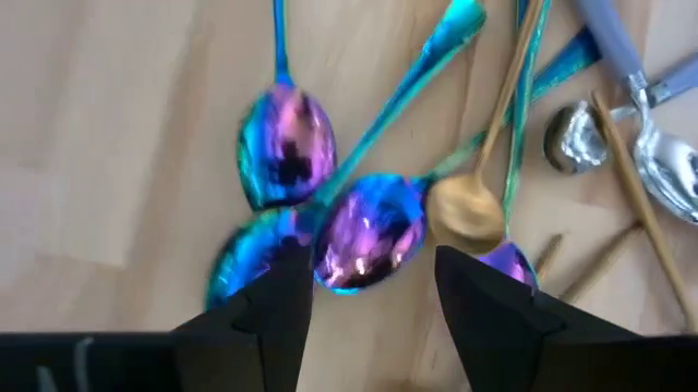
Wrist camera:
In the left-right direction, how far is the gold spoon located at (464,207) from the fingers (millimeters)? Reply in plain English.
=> Lining my fingers up with the gold spoon located at (464,207) takes a sideways move of 43 millimeters to the right.
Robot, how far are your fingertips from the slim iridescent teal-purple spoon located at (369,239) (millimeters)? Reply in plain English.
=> The slim iridescent teal-purple spoon located at (369,239) sits 31 millimeters from the gripper's fingertips.
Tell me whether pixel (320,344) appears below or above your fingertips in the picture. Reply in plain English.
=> Pixel (320,344) appears below the fingertips in the picture.
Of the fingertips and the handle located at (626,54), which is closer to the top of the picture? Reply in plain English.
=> The handle located at (626,54) is nearer the top of the picture than the fingertips.
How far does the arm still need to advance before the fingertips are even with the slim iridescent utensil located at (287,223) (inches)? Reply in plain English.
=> The remaining forward travel before the fingers are even with the slim iridescent utensil located at (287,223) is 1.5 inches.
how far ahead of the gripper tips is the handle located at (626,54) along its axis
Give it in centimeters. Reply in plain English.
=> Along the tool axis, the handle located at (626,54) sits beyond the tool tip by 10.0 centimeters.
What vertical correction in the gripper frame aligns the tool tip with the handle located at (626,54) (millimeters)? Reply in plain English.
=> The up/down move of the end effector in its own frame that lines it up with the handle located at (626,54) is 62 millimeters up.
